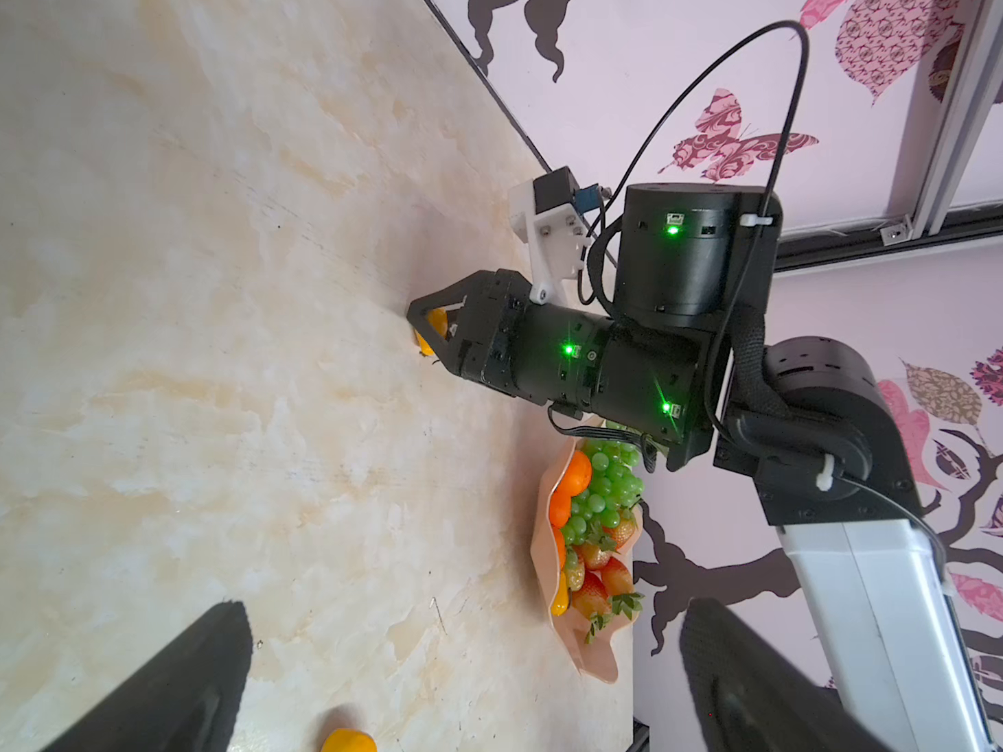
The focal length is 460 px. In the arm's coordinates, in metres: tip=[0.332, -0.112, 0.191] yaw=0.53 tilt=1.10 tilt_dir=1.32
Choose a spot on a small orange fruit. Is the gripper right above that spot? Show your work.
Small orange fruit: at (576, 479)
Spot straight below the gripper: (125, 552)
Offset right in the image ≈ 0.355 m
Offset up in the image ≈ 0.027 m
Image right, in the arm's axes = (cos(yaw), sin(yaw)) = (cos(0.53), sin(0.53)) = (0.863, 0.506)
Image up, in the arm's axes = (-sin(yaw), cos(yaw)) = (-0.506, 0.863)
Move = offset right × image right + offset up × image up = 0.355 × (0.863, 0.506) + 0.027 × (-0.506, 0.863) = (0.293, 0.203) m
Goal = tip + move = (0.332, -0.112) + (0.293, 0.203) = (0.625, 0.091) m
Distance to move = √(0.293² + 0.203²) = 0.356 m
Lined up (within 0.02 m)? 0.356 ≥ 0.02, so no
